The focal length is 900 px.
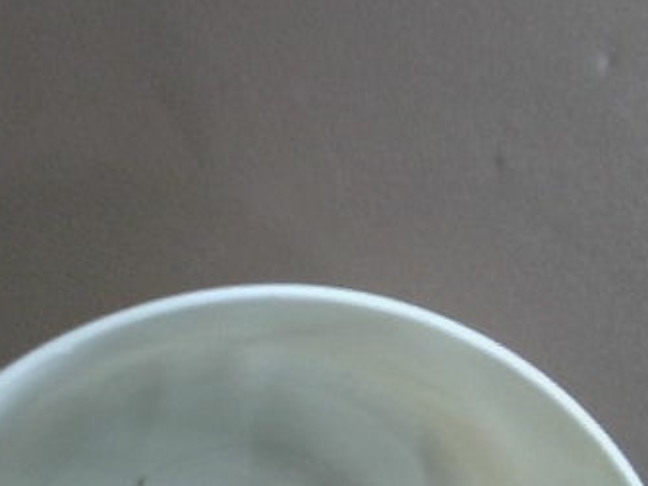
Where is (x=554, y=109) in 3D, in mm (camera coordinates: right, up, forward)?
(44, 26, 177)

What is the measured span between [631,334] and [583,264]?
0.017m

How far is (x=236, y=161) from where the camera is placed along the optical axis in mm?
166

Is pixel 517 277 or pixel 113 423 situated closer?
pixel 113 423

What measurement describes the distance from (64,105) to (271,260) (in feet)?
0.154

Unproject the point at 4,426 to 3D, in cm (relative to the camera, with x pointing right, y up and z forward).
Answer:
(-5.3, -3.1, 14.7)

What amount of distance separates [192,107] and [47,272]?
0.131 ft

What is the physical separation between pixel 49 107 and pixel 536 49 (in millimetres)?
93

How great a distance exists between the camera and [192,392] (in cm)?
15.7

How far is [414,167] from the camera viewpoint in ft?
0.564

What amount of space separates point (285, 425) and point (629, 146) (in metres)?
0.086

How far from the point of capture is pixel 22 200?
15.9 centimetres

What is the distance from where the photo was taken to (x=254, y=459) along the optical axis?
161mm

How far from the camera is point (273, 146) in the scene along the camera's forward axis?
167 millimetres

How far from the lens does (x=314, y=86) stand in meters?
0.169

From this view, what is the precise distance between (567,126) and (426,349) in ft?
0.174

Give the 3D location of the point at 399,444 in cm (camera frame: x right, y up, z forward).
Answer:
(1.3, -3.6, 16.3)

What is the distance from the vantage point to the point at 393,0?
17.2 cm

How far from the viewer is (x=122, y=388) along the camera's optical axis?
15.4 cm
